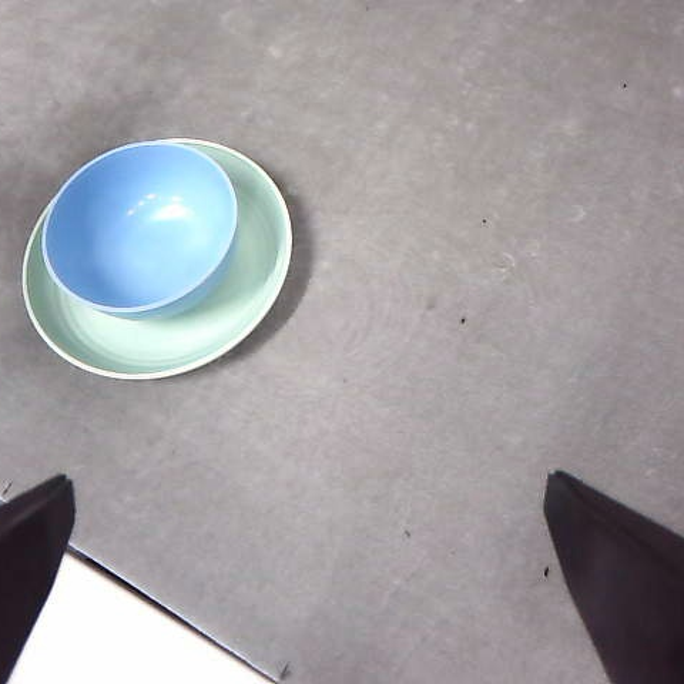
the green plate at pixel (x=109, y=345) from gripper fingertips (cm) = 37
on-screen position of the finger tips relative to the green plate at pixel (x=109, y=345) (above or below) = below
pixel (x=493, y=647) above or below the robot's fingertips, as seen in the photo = below
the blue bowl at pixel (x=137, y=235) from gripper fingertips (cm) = 40
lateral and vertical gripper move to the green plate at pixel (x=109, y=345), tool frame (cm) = 15 to the left, 10 down
